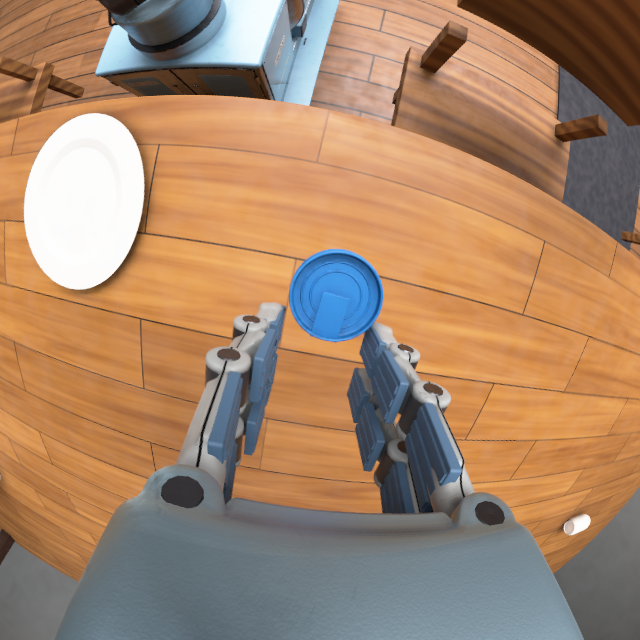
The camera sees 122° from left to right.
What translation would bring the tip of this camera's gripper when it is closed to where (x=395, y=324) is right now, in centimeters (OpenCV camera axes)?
(10.0, -1.9, 24.2)

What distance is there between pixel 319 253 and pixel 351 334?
0.044 m

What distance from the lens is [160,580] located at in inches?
1.00

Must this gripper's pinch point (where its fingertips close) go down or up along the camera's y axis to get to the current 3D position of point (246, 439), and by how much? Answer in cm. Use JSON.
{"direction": "down", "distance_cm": 2.2}

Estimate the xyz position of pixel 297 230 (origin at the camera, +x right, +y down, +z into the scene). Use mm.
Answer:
(-27, -106, 346)

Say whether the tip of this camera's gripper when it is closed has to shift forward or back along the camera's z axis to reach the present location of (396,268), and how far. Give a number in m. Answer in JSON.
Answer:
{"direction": "forward", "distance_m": 0.217}

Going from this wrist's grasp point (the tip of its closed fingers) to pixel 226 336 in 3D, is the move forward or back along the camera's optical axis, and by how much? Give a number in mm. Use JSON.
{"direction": "forward", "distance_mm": 241}

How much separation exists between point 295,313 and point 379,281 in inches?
1.70

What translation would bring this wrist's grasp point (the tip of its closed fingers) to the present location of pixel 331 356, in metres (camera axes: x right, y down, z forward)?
(0.016, 0.024, 0.255)

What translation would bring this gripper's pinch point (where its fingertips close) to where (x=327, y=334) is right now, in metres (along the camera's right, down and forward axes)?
(0.004, -0.018, 0.004)

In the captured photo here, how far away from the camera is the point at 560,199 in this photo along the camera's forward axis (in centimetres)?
59.8

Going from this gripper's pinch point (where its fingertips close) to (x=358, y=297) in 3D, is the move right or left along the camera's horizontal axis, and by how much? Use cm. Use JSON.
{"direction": "right", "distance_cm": 1.9}

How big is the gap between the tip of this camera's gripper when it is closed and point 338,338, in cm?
1.9

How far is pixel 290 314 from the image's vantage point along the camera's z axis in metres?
0.380

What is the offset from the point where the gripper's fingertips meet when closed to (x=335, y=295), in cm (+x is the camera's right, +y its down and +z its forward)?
(0.8, -3.7, -0.2)

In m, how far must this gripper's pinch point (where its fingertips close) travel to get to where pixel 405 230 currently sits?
0.264

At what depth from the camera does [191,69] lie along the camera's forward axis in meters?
0.417

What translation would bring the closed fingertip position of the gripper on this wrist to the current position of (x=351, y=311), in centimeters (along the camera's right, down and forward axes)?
(1.6, -2.9, 0.3)

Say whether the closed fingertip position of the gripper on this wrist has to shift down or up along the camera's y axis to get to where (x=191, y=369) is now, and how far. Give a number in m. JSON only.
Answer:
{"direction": "down", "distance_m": 0.046}

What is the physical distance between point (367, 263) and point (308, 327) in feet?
0.142
